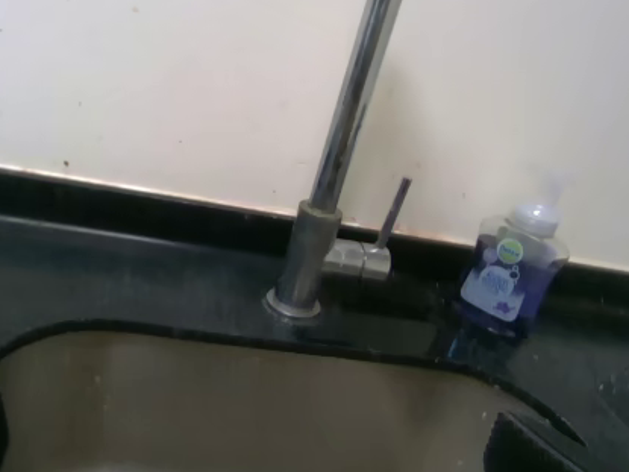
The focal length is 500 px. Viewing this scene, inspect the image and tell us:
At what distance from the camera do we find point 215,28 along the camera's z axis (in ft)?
1.36

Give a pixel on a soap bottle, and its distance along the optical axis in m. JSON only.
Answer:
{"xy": [508, 270], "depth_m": 0.462}

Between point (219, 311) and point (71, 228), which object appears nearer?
point (219, 311)

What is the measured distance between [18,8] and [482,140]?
0.43 meters

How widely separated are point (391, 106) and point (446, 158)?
7.9 cm

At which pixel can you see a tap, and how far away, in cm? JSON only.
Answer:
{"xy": [347, 155], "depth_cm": 37.9}

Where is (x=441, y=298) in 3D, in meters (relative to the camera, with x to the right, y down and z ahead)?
(0.124, 0.062, 0.513)

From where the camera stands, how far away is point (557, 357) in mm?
468

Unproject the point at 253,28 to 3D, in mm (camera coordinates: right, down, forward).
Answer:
(-52, -176, 422)

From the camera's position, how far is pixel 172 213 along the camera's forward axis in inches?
18.08

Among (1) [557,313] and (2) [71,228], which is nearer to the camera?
(2) [71,228]

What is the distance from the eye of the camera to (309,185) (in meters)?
0.49

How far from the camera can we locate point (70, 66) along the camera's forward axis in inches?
15.95

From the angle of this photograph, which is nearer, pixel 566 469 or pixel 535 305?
pixel 566 469

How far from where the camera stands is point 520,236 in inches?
18.13

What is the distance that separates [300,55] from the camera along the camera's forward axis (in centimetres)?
44.0

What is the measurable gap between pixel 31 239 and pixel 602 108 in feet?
1.80

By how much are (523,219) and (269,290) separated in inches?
9.04

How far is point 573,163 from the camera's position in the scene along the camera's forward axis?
1.765ft
